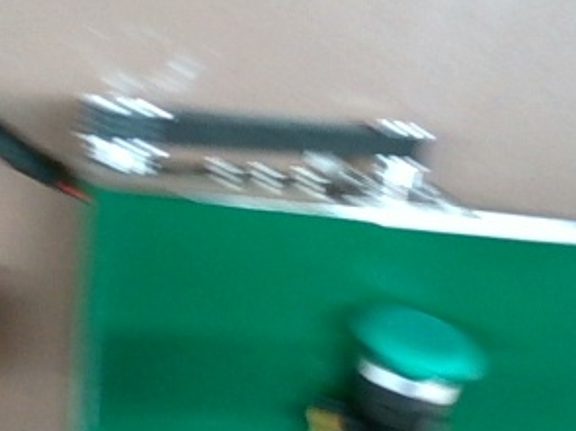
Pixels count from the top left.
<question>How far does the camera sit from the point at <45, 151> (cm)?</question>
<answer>30.1 cm</answer>
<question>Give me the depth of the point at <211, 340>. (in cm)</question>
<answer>26.0 cm</answer>
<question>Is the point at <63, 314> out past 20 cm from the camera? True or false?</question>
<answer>true</answer>
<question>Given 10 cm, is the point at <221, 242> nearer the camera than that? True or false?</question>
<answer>false</answer>
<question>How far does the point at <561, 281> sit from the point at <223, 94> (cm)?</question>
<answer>14.7 cm</answer>
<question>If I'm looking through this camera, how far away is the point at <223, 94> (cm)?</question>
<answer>30.5 cm</answer>
